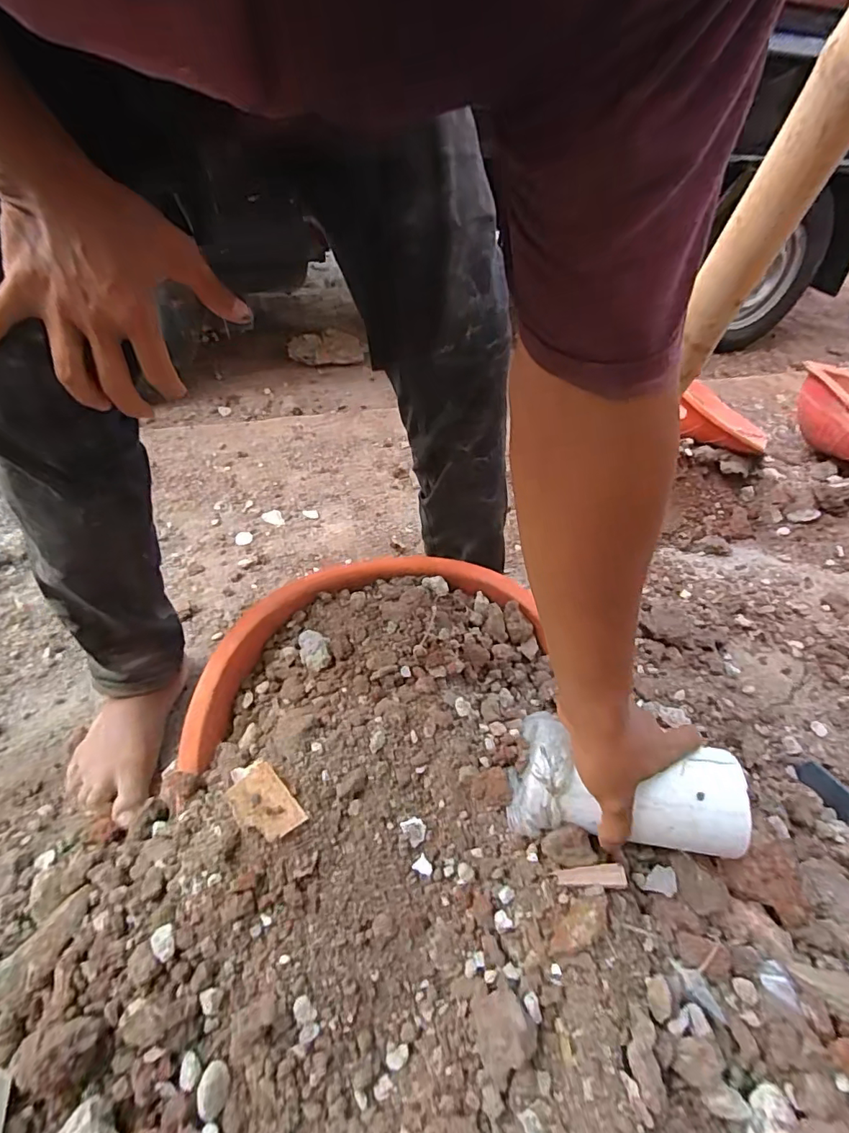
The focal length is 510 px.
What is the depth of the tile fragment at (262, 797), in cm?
41.8
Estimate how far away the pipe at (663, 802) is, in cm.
43.6
